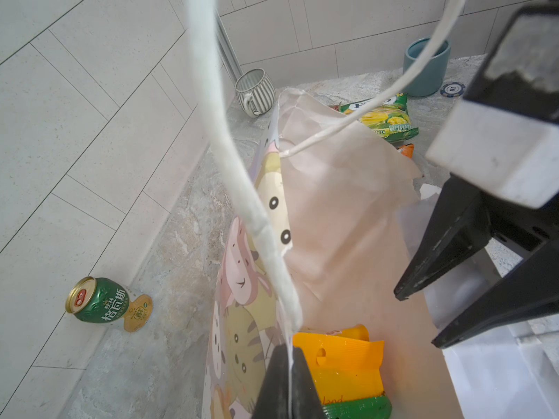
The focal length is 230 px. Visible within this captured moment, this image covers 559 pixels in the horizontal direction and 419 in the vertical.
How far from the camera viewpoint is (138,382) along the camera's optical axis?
37.3 centimetres

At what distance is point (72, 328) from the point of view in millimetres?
423

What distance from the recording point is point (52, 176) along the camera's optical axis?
0.40 meters

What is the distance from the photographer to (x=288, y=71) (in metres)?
0.74

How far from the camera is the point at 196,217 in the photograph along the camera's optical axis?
1.744 ft

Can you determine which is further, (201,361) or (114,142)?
(114,142)

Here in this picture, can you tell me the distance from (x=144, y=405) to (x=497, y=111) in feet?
1.65

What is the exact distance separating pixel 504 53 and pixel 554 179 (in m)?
0.04

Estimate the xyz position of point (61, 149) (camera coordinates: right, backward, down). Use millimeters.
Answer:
(-368, -408, -94)

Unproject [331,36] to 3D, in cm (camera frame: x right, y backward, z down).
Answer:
(13.9, -64.0, -42.6)

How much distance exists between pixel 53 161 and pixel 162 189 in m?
0.20

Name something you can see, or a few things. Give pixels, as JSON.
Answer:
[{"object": "white paper gift bag", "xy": [340, 218]}]

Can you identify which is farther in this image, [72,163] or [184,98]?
[184,98]

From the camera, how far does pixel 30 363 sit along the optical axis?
0.37 metres

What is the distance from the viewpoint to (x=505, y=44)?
0.08 metres

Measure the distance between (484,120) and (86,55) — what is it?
23.19 inches

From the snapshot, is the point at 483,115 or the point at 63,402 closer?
the point at 483,115

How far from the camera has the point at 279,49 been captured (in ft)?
2.31
